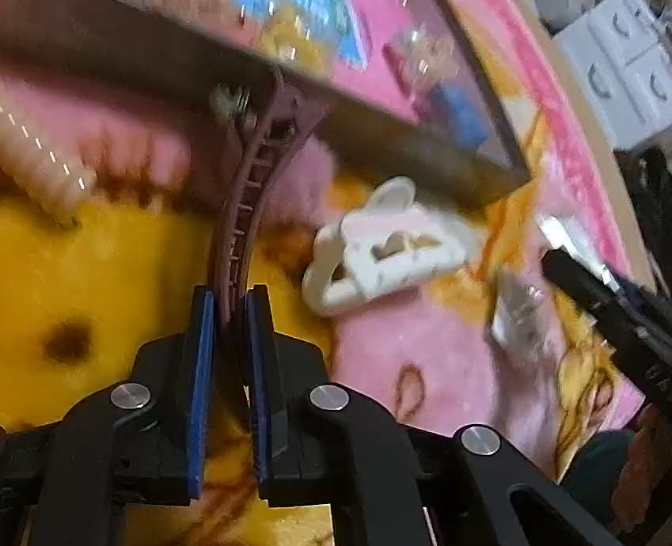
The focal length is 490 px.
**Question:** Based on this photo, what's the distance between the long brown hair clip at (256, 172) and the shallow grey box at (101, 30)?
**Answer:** 6.8 centimeters

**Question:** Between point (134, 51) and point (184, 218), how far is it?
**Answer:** 5.7 centimeters

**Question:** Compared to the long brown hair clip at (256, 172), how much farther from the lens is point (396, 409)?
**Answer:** 5.5 centimeters

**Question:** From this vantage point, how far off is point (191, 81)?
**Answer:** 15.3 centimeters

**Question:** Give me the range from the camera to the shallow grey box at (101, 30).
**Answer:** 12.3 centimeters

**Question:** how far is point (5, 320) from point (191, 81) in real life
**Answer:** 10.1 centimeters

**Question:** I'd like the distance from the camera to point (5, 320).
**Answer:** 10.0 centimeters

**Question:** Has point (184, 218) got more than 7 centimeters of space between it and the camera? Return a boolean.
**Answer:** true

